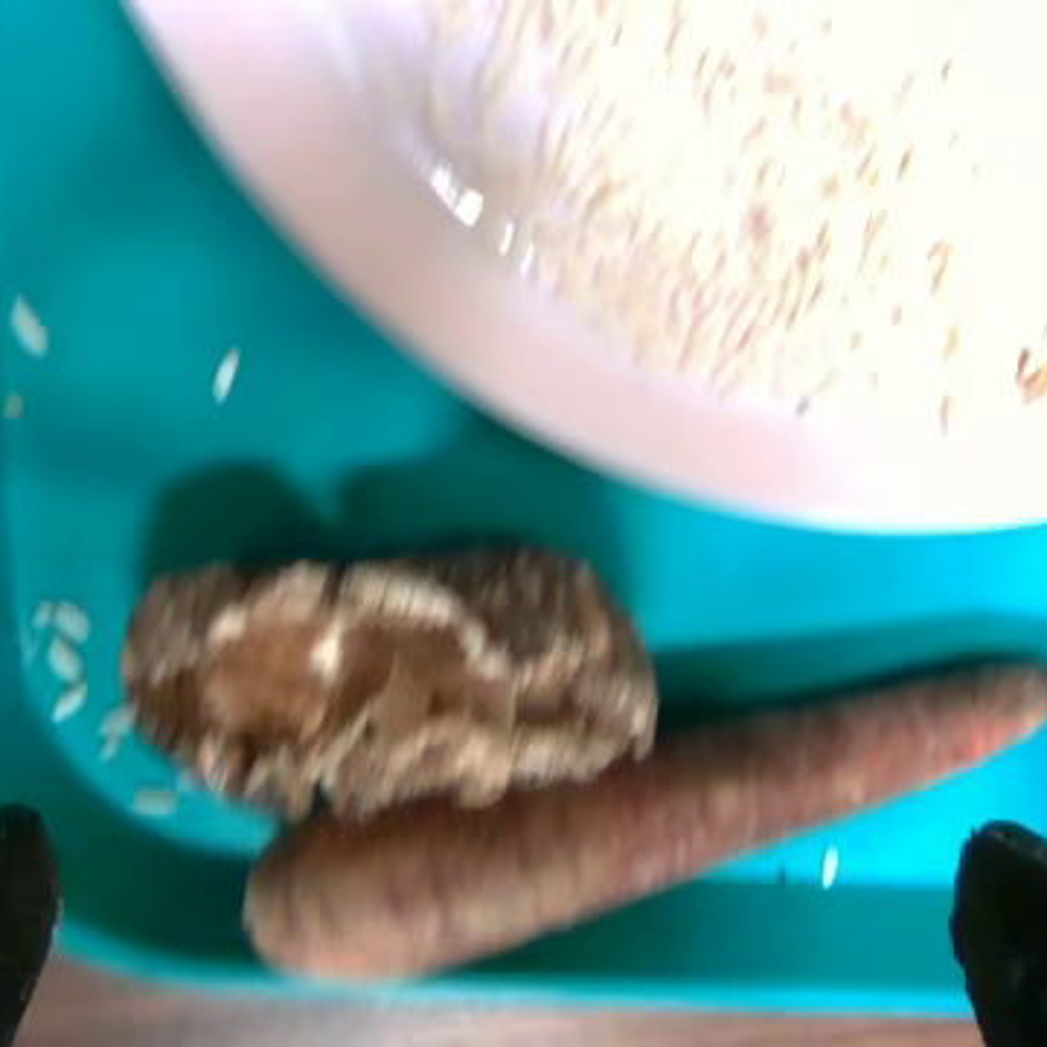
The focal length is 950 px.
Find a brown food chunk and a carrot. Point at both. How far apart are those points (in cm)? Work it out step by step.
Brown food chunk: pixel (379, 682), depth: about 12.0 cm
Carrot: pixel (405, 891), depth: about 12.7 cm
Difference in the image plane: about 2.9 cm
Depth difference = 12.7 - 12.0 = 0.7 cm
Distance = sqrt(difference in the image plane^2 + depth difference^2) = sqrt(2.9^2 + 0.7^2) = 3.0 cm
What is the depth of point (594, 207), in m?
0.112
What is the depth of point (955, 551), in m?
0.138
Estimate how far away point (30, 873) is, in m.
0.092
